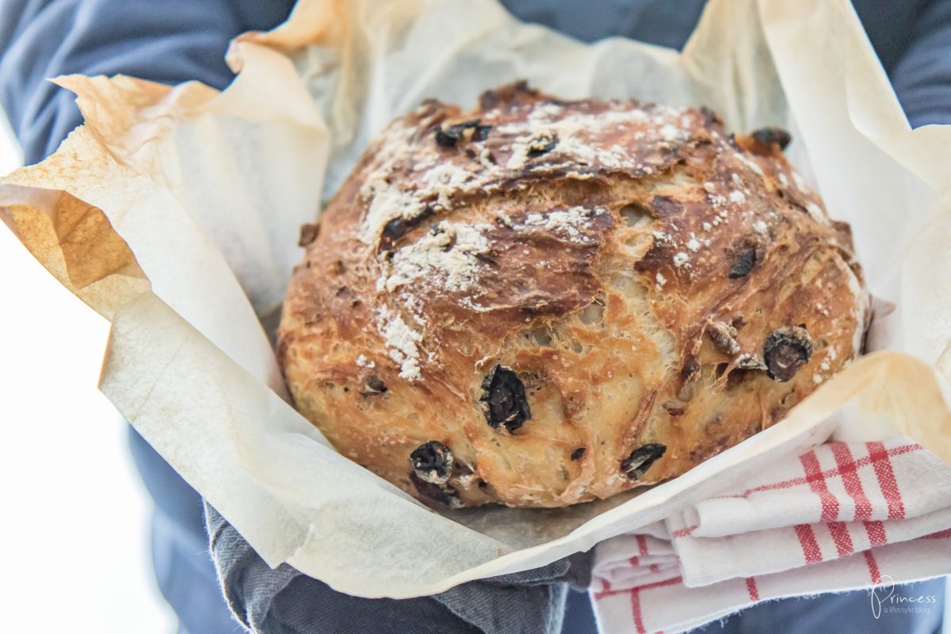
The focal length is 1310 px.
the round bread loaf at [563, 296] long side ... 0.220 m
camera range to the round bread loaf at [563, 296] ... 0.484 m
